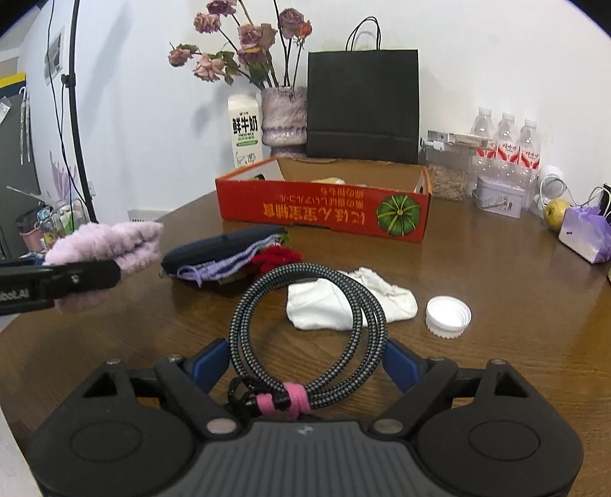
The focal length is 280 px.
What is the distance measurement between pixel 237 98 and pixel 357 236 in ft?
1.58

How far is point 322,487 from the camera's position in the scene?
3.9cm

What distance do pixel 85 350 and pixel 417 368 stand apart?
0.28 meters

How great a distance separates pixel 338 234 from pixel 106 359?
0.33 meters

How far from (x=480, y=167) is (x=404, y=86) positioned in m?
0.25

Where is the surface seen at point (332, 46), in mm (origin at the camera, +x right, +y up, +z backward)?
(67, 584, -549)

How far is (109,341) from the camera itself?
0.22 metres

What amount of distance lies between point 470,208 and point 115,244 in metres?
0.60

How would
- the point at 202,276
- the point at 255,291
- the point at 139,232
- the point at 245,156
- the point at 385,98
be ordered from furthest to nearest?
the point at 245,156 > the point at 385,98 > the point at 202,276 > the point at 139,232 > the point at 255,291

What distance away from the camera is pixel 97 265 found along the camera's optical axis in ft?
0.46

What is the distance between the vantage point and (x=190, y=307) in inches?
10.43

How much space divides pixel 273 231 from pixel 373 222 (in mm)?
146

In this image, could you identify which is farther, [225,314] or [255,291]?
[225,314]

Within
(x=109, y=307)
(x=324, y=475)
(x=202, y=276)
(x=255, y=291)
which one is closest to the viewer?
(x=324, y=475)

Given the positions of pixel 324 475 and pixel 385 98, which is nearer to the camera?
pixel 324 475

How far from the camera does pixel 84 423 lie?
4.4cm

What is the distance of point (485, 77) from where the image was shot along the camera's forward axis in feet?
1.47

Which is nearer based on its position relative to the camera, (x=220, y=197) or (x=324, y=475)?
(x=324, y=475)

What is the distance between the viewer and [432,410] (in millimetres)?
65

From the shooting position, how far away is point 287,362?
0.20 meters

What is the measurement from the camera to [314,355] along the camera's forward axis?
0.21 meters

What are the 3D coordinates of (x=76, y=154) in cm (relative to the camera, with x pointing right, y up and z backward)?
(-68.1, 35.8, -57.2)

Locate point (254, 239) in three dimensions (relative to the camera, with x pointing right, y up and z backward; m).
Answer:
(-0.055, 0.038, -0.296)
